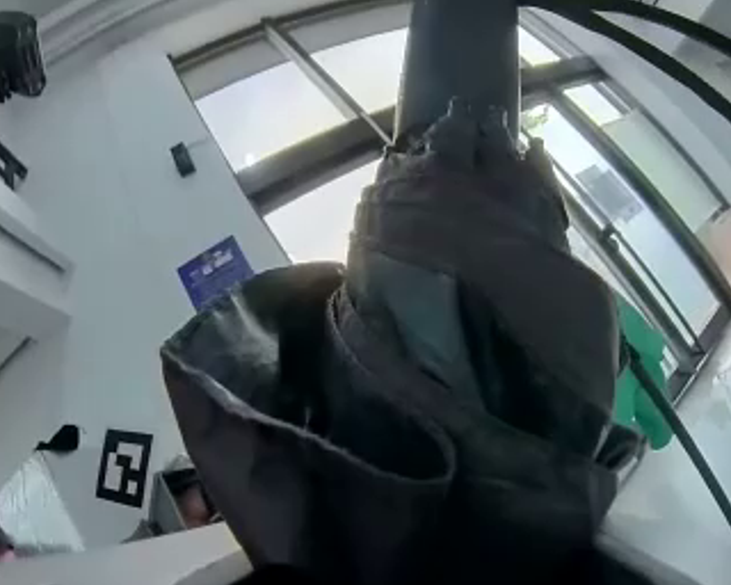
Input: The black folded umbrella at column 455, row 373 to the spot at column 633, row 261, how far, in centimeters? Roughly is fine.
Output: about 259 cm
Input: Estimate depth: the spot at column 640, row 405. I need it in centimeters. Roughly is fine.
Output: about 55 cm
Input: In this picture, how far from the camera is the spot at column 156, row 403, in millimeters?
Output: about 1335 mm
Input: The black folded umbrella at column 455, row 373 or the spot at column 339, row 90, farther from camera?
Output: the spot at column 339, row 90
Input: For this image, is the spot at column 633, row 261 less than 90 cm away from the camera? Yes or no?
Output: no
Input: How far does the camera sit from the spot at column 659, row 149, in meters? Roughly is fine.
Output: about 2.41 m
